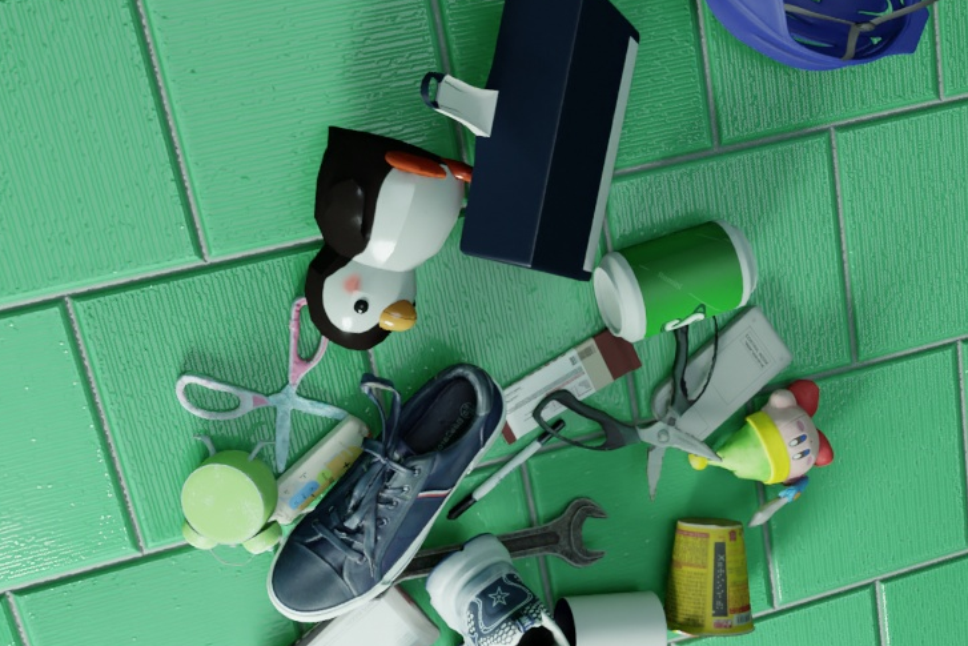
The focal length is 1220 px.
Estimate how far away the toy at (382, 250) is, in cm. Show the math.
Opposite edges: (402, 141), (353, 350)
Physical span parallel to the image plane ~ 18.8 cm
Apparent span = sqrt((402 - 353)**2 + (350 - 141)**2) = 215 px
Distance = focal length * physical span / apparent span = 1220 * 18.8 / 215 = 106.7 cm
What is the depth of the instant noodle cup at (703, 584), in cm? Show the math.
Opposite edges: (709, 518), (709, 636)
Physical span parallel to the image plane ~ 12.3 cm
Apparent span = 636 - 518 = 118 px
Distance = focal length * physical span / apparent span = 1220 * 12.3 / 118 = 127.2 cm
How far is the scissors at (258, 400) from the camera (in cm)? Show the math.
Opposite edges: (202, 418), (324, 336)
Physical span parallel to the image plane ~ 13.6 cm
Apparent span = sqrt((324 - 202)**2 + (418 - 336)**2) = 147 px
Distance = focal length * physical span / apparent span = 1220 * 13.6 / 147 = 112.9 cm
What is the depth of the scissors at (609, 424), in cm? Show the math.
Opposite edges: (528, 448), (711, 449)
Physical span parallel to the image plane ~ 18.2 cm
Apparent span = sqrt((711 - 528)**2 + (449 - 448)**2) = 183 px
Distance = focal length * physical span / apparent span = 1220 * 18.2 / 183 = 121.3 cm
